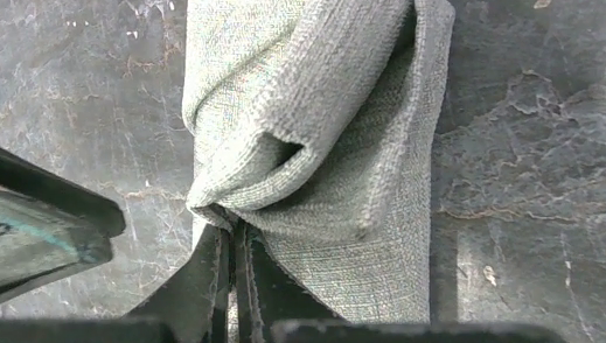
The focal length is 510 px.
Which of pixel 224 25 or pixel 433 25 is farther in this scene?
pixel 224 25

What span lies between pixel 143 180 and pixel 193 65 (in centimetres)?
9.3

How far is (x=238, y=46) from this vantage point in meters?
0.168

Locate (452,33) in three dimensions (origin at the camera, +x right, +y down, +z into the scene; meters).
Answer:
(0.041, -0.039, 0.146)

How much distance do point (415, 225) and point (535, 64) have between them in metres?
0.053

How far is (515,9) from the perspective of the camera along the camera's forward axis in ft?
0.446

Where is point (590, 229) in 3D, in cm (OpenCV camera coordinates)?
(7.1, 1.4, 13.5)

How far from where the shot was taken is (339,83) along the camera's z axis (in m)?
0.129

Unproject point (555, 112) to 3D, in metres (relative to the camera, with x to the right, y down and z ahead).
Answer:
(0.063, -0.015, 0.135)

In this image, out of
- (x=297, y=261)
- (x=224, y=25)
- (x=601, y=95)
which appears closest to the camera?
(x=601, y=95)

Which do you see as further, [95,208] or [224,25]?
[95,208]

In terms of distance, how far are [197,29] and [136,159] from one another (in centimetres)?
10.1

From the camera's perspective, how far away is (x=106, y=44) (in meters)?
0.254

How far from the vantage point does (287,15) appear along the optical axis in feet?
0.506

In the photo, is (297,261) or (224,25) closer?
(297,261)

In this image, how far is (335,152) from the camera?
143 mm

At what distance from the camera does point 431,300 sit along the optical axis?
0.542ft

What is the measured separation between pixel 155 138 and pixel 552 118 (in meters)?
0.172

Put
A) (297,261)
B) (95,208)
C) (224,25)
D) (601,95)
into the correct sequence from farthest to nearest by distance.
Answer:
1. (95,208)
2. (224,25)
3. (297,261)
4. (601,95)

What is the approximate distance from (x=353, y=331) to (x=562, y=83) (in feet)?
0.392

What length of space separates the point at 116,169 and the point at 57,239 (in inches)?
4.34

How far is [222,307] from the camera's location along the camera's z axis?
84 millimetres

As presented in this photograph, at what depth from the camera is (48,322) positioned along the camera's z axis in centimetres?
3.3
